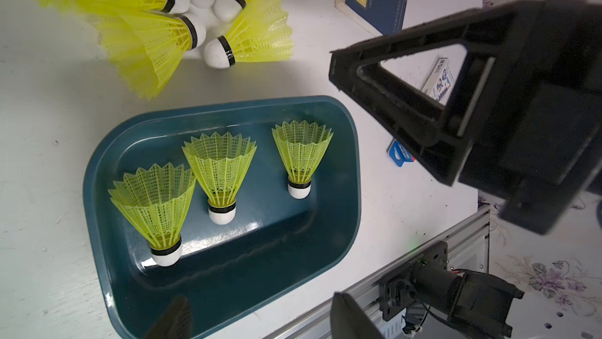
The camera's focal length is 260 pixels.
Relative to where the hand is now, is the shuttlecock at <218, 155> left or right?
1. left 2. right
1. left
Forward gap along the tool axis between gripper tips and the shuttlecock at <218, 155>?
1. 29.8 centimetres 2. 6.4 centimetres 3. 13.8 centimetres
3. 13.8 centimetres
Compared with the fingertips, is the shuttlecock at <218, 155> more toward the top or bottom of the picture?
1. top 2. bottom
1. top
